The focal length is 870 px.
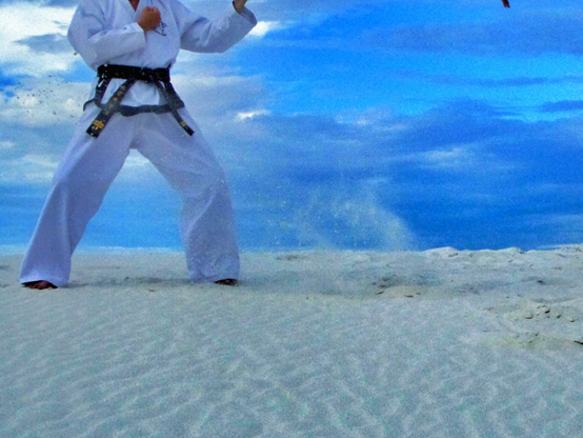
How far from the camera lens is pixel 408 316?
204 inches

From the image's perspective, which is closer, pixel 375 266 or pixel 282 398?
pixel 282 398

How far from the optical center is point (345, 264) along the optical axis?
8.15 metres

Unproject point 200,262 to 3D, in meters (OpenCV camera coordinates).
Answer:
(-0.62, 0.29, 6.31)

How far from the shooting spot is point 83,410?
3.57 meters

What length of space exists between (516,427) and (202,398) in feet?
4.08

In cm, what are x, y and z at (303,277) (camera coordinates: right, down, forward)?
(11, 45, 703)

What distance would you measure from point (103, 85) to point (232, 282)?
161 cm

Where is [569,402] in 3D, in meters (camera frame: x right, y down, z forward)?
(1.14, 0.76, 3.54)

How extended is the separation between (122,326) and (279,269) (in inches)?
121

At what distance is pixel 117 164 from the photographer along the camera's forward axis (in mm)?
6091

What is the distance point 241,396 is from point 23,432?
802 mm

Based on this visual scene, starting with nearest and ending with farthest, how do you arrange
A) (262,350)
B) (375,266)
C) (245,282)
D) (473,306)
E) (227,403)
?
(227,403) → (262,350) → (473,306) → (245,282) → (375,266)

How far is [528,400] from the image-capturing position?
356 cm

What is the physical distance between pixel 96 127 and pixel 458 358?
2986 mm

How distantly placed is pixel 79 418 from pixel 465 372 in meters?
1.63

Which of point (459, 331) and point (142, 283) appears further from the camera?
point (142, 283)

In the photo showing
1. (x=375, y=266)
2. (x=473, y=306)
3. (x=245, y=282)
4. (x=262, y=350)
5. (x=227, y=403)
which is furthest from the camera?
(x=375, y=266)

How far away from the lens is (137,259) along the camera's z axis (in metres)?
9.00

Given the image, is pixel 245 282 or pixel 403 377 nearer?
pixel 403 377

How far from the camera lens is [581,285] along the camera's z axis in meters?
6.31

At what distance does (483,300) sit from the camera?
18.8 ft

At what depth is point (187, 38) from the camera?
6374 millimetres
